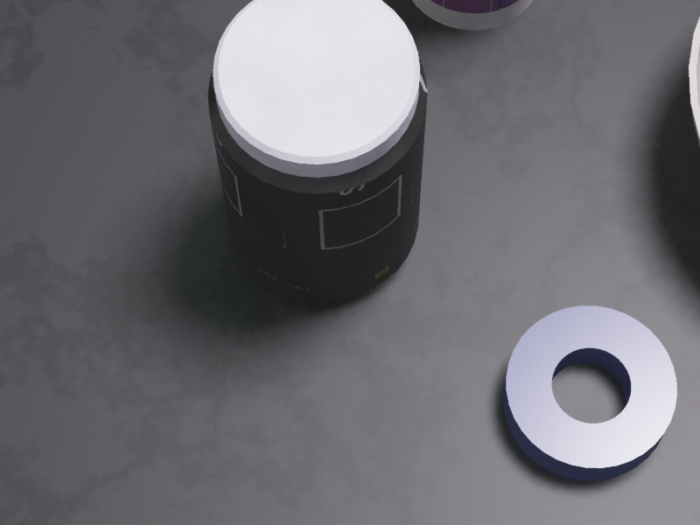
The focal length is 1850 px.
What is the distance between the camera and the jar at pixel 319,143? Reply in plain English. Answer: The jar at pixel 319,143 is at a depth of 653 mm.
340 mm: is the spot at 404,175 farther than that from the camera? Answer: yes
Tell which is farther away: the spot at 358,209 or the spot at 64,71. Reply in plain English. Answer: Comparing the spot at 358,209 with the spot at 64,71, the object at greater depth is the spot at 64,71.
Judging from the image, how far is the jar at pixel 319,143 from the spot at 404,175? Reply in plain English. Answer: The vector from the jar at pixel 319,143 to the spot at 404,175 has a length of 50 mm.
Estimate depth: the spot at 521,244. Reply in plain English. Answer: The spot at 521,244 sits 786 mm from the camera.
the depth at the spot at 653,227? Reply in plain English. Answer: The estimated depth of the spot at 653,227 from the camera is 789 mm.
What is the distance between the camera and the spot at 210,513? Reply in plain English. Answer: The spot at 210,513 appears at a camera distance of 743 mm.
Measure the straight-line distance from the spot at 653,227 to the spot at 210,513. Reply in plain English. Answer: The spot at 653,227 and the spot at 210,513 sit about 223 mm from each other.
